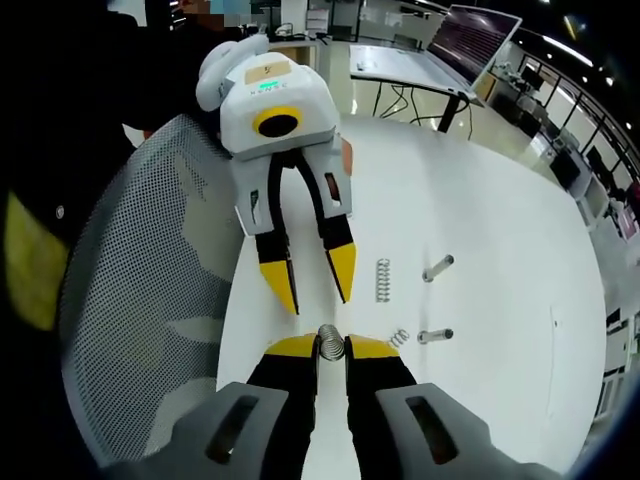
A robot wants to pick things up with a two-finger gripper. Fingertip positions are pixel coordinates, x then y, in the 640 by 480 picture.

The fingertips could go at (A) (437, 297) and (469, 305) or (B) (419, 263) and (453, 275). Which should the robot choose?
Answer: B

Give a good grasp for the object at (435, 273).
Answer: [[436, 281], [439, 258]]

